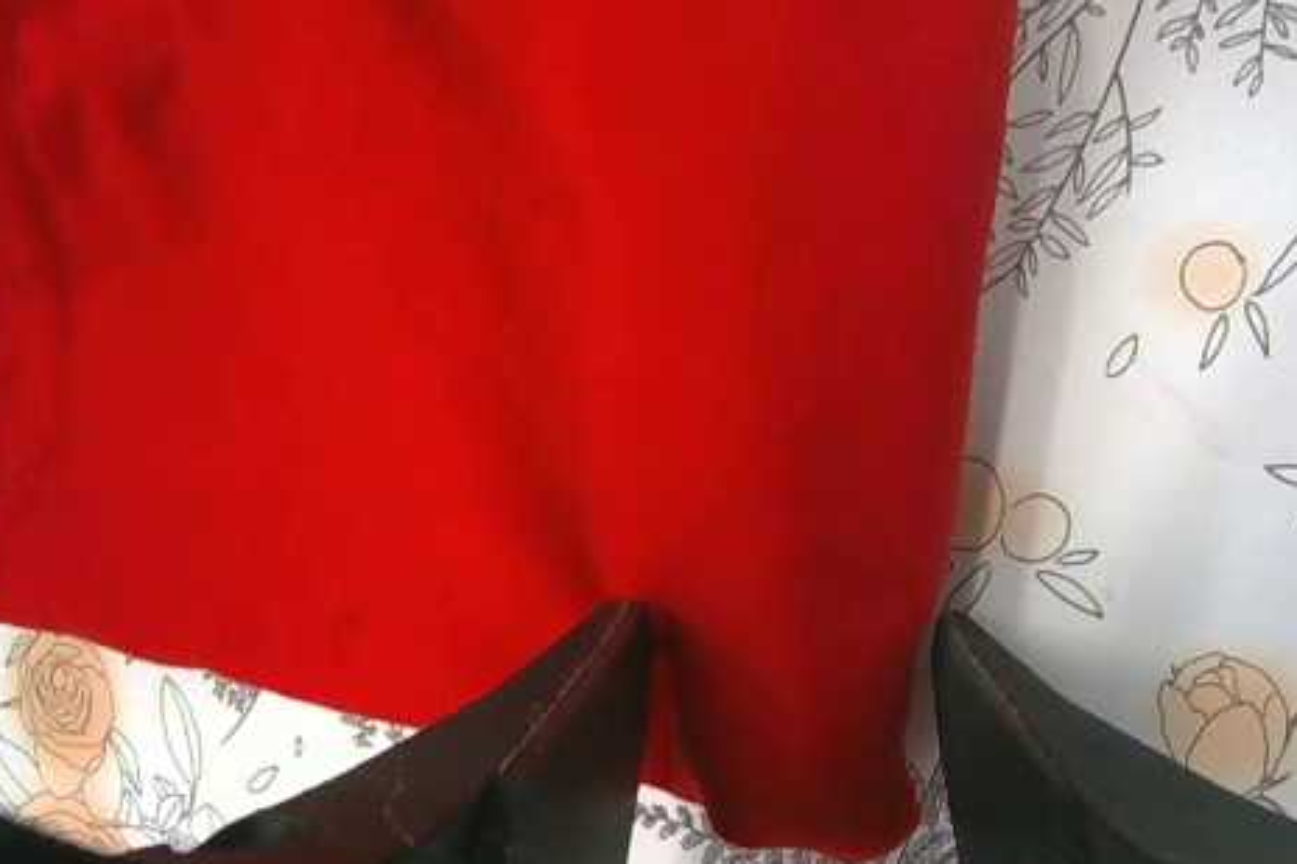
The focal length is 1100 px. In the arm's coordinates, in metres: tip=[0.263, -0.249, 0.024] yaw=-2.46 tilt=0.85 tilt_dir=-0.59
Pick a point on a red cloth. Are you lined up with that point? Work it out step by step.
Red cloth: pixel (454, 222)
Where the gripper would land if lowered straight down: (784, 631)
Gap right in the picture: about -0.052 m
Gap up in the picture: about 0.058 m
Picture right, in the arm's axes = (cos(yaw), sin(yaw)) = (cos(-2.46), sin(-2.46)) = (-0.777, -0.630)
Picture up, in the arm's axes = (-sin(yaw), cos(yaw)) = (0.630, -0.777)
Move = gap right * picture right + gap up * picture up = -0.052 * (-0.777, -0.630) + 0.058 * (0.630, -0.777) = (0.077, -0.012) m
Goal = tip + move = (0.263, -0.249) + (0.077, -0.012) = (0.340, -0.261) m
Length of the move = sqrt(0.077^2 + (-0.012)^2) = 0.078 m
Lined up (within 0.02 m)? 0.078 >= 0.02, so no
